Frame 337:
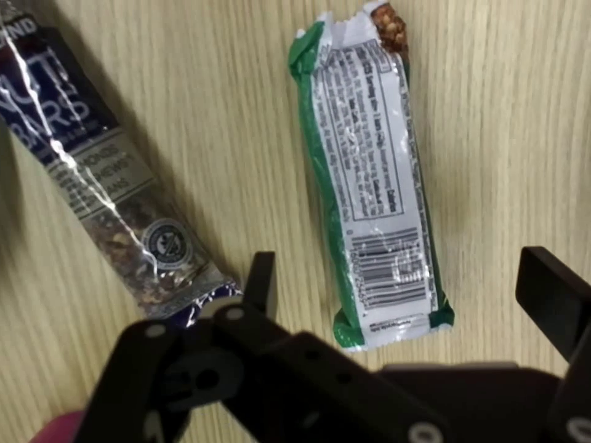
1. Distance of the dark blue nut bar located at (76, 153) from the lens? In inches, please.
6.5 in
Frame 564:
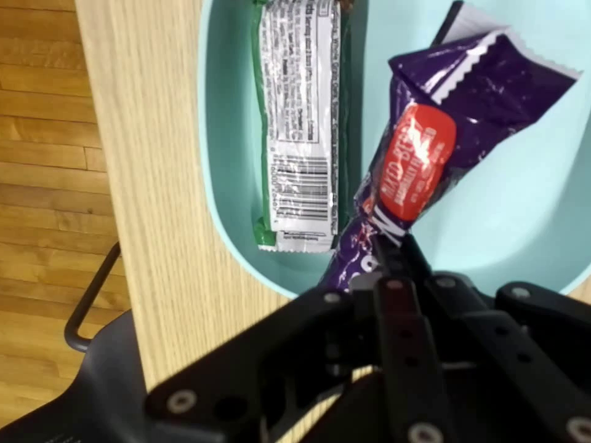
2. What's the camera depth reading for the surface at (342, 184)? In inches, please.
8.0 in
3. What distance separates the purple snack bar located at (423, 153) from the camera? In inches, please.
5.2 in
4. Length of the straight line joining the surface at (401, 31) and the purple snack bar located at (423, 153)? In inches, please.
3.5 in
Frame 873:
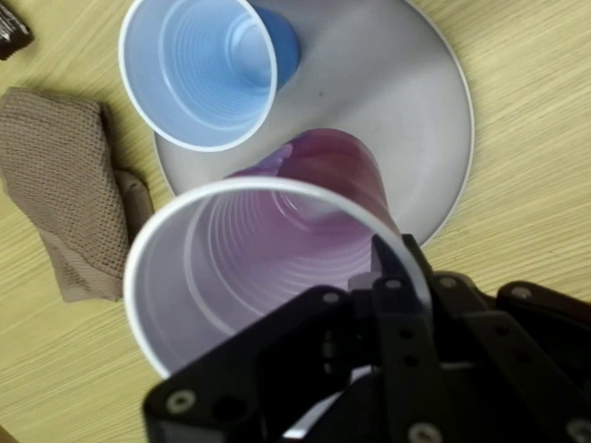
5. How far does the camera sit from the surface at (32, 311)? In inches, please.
22.3 in
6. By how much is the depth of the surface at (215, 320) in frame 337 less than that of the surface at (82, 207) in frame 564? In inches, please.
41.5 in
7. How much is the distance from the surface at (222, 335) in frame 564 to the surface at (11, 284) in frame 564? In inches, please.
50.4 in
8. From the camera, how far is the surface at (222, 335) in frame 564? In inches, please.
11.4 in
